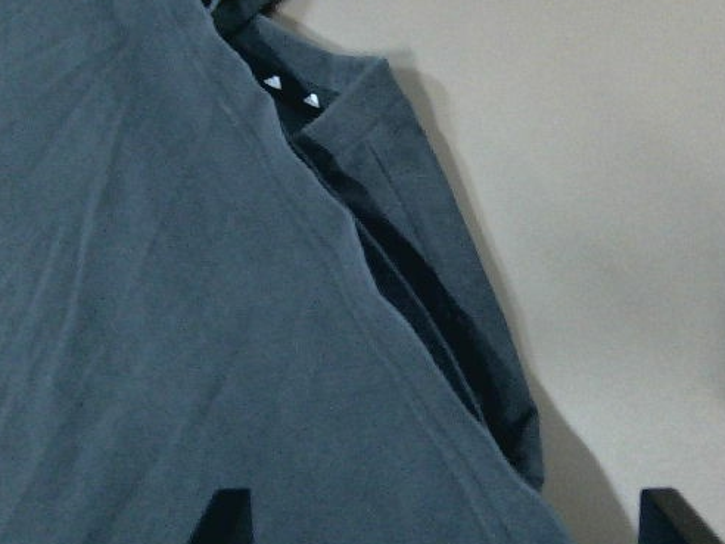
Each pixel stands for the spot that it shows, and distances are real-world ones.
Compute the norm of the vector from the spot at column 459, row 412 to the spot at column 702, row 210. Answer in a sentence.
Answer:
I'd say 93mm.
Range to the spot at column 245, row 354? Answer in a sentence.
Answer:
Its depth is about 251mm.
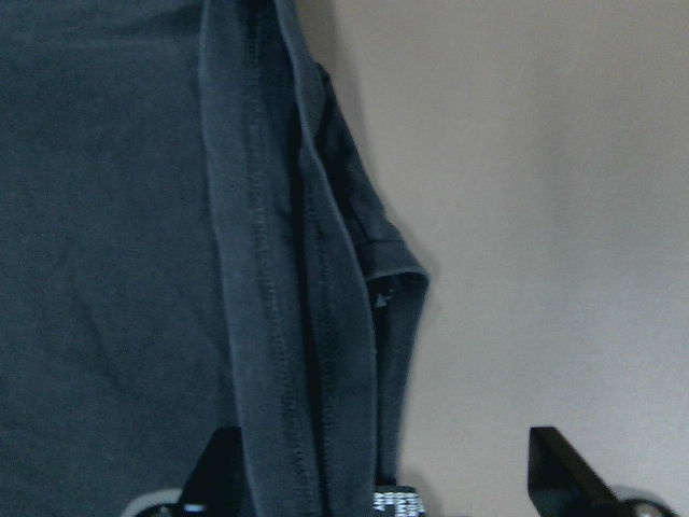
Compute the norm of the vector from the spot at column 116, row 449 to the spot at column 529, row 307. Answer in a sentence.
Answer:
I'd say 202mm.
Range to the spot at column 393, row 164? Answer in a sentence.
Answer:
Its depth is about 229mm.
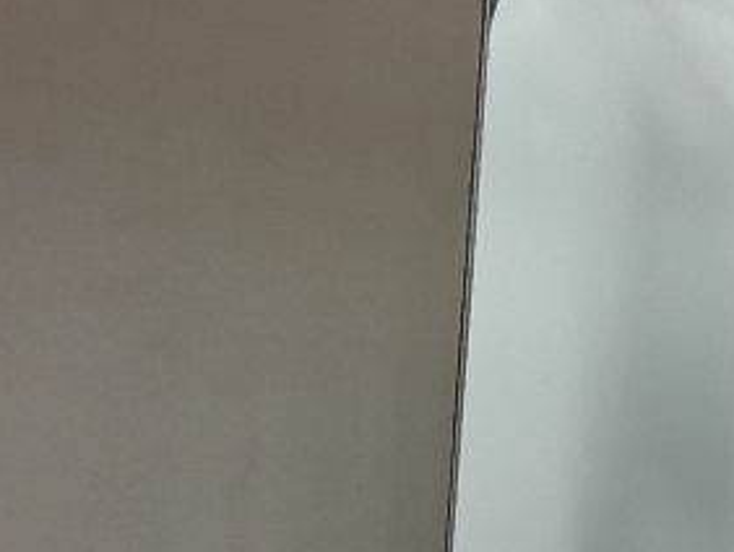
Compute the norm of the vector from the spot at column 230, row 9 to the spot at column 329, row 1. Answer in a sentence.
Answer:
I'd say 45mm.
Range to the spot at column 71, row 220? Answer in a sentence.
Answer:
Its depth is about 416mm.
